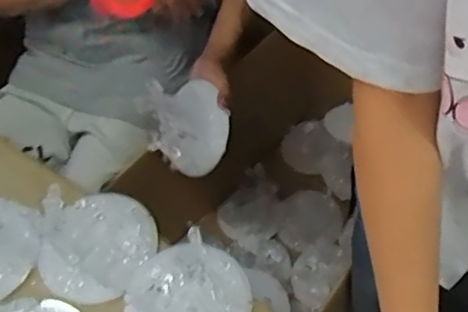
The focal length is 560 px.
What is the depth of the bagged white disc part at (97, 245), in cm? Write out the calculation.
Endpoints: (40, 246), (158, 246)
Physical span ~ 13.0 cm
Span in the image = 158 - 40 = 118 px
Depth = focal length * physical span / span in the image = 560 * 13.0 / 118 = 61.7 cm
